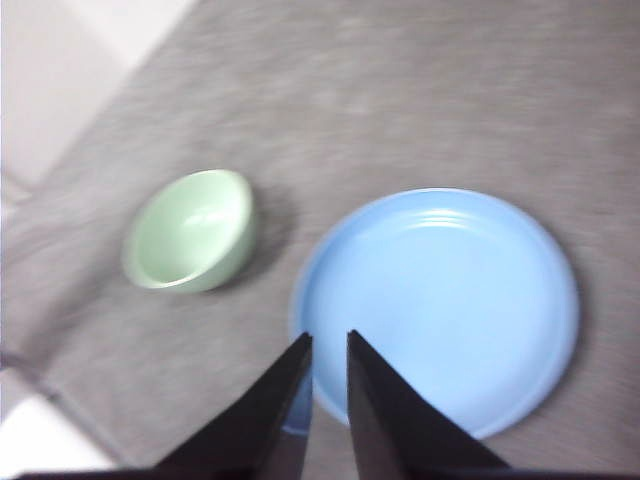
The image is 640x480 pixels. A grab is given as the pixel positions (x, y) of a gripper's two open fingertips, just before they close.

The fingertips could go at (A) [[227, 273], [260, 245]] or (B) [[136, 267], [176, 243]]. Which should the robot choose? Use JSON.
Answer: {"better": "B", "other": "too_narrow"}

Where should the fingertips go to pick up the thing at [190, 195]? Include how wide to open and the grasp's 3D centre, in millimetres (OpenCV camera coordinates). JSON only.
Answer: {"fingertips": [[137, 284], [177, 259]], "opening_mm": 51, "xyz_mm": [-177, 35, 470]}

